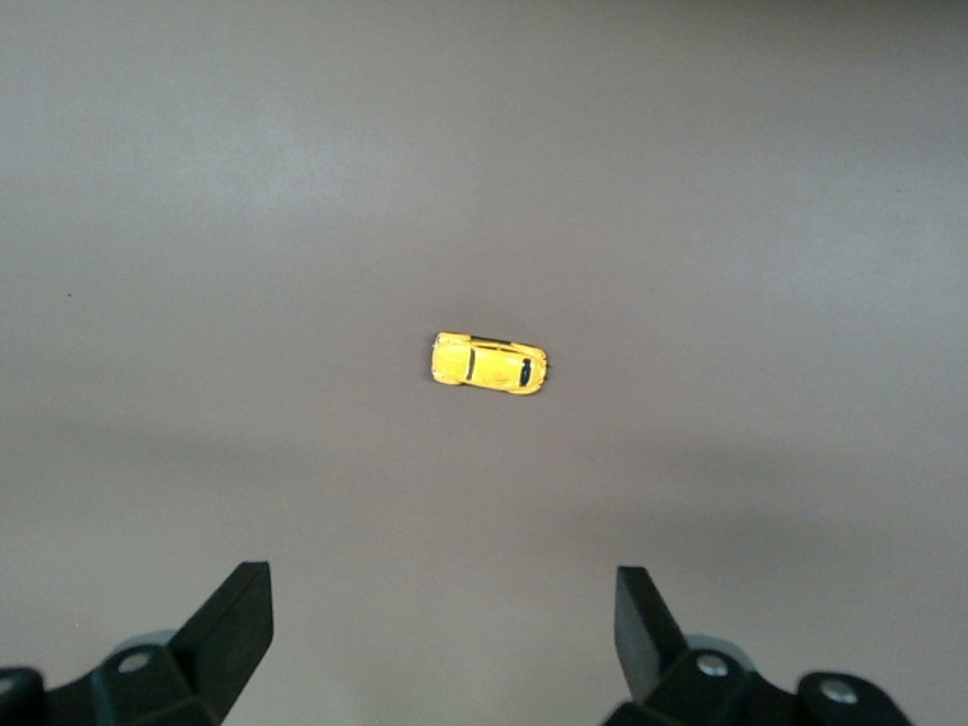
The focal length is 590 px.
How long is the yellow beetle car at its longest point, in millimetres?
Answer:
105
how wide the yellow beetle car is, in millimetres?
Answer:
46
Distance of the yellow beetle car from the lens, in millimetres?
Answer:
522
